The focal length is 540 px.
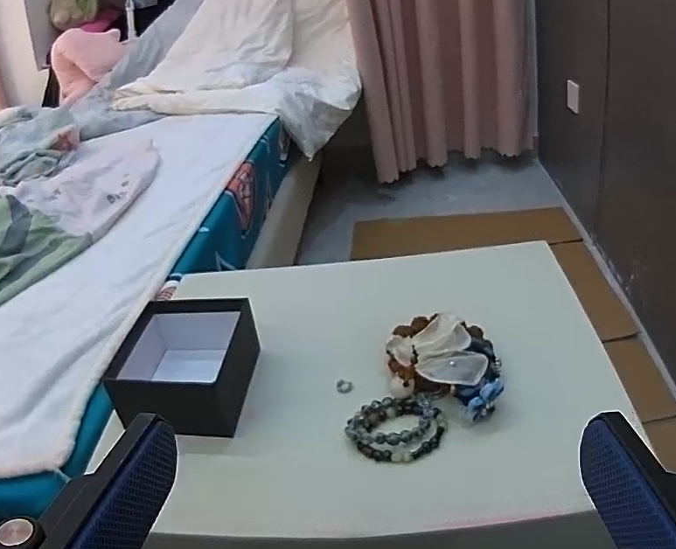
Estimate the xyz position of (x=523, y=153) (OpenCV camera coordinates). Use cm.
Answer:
(74.1, -48.8, 204.1)

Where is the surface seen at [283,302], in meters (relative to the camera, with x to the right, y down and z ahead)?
(-0.059, 0.031, 0.586)

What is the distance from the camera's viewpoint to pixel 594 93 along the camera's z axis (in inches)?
51.26

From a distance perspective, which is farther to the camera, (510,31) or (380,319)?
(510,31)

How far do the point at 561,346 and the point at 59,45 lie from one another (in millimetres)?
2127

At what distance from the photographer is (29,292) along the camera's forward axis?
68.0 centimetres

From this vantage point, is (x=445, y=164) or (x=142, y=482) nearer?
(x=142, y=482)

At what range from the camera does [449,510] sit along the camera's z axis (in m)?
0.331

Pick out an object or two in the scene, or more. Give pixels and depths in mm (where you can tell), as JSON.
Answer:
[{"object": "white bedside table", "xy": [368, 510], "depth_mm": 341}, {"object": "open black box", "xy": [189, 366], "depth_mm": 504}, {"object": "small silver ring", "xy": [342, 385]}]

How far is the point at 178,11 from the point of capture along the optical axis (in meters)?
1.886

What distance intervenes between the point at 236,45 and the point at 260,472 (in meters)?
1.656

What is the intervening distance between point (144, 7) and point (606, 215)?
2.049 metres

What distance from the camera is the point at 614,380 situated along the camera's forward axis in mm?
400

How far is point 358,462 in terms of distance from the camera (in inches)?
15.06

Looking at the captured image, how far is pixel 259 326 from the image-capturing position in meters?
0.554

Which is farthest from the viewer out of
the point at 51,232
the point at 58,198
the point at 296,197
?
the point at 296,197

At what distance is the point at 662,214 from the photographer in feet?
3.178

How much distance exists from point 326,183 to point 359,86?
0.508 m
